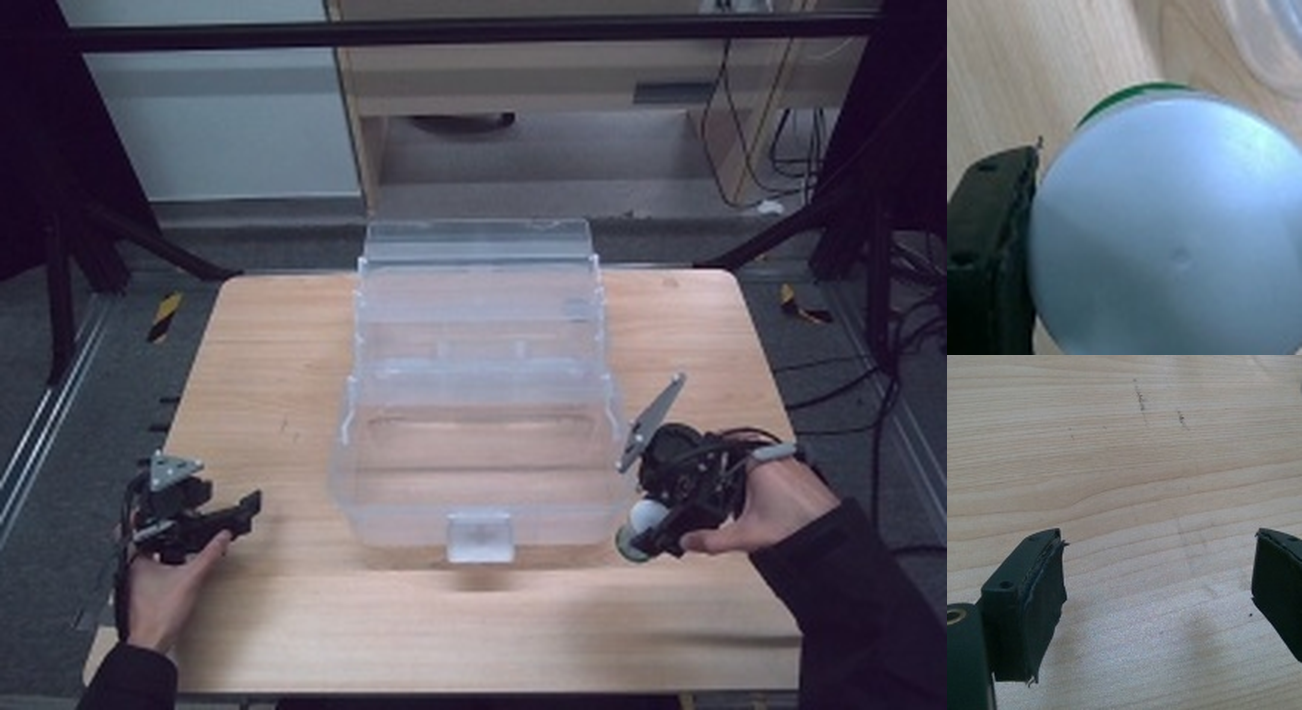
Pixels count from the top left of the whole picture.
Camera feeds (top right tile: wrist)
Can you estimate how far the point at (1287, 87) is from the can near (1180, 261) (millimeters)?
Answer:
Looks like 164mm.
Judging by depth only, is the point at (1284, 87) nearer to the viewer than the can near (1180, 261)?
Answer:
No.
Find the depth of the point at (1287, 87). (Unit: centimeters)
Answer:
I'd say 24cm.
